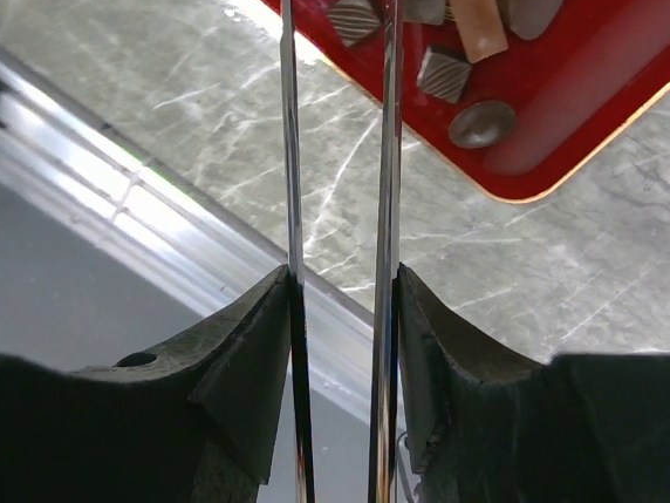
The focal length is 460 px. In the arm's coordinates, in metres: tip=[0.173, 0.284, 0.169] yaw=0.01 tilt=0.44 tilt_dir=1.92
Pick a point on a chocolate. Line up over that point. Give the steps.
Chocolate: pixel (443, 72)
Where the gripper would land: (393, 137)
Gap right in the picture ≈ 0.028 m
Gap up in the picture ≈ 0.043 m
Picture right, in the arm's axes = (cos(yaw), sin(yaw)) = (cos(0.01), sin(0.01)) = (1.000, 0.010)
Picture up, in the arm's axes = (-sin(yaw), cos(yaw)) = (-0.010, 1.000)
Move = gap right × picture right + gap up × picture up = 0.028 × (1.000, 0.010) + 0.043 × (-0.010, 1.000) = (0.028, 0.043) m
New position = tip + move = (0.173, 0.284) + (0.028, 0.043) = (0.201, 0.327) m
Length of the move = √(0.028² + 0.043²) = 0.051 m
Lined up already (within 0.02 m)? 0.051 ≥ 0.02, so no
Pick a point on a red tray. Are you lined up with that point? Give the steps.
Red tray: pixel (628, 34)
Where the gripper would land: (393, 137)
Gap right in the picture ≈ 0.124 m
Gap up in the picture ≈ 0.063 m
Picture right, in the arm's axes = (cos(yaw), sin(yaw)) = (cos(0.01), sin(0.01)) = (1.000, 0.010)
Picture up, in the arm's axes = (-sin(yaw), cos(yaw)) = (-0.010, 1.000)
Move = gap right × picture right + gap up × picture up = 0.124 × (1.000, 0.010) + 0.063 × (-0.010, 1.000) = (0.123, 0.064) m
New position = tip + move = (0.173, 0.284) + (0.123, 0.064) = (0.296, 0.348) m
Length of the move = √(0.123² + 0.064²) = 0.139 m
Lined up (within 0.02 m)? 0.139 ≥ 0.02, so no
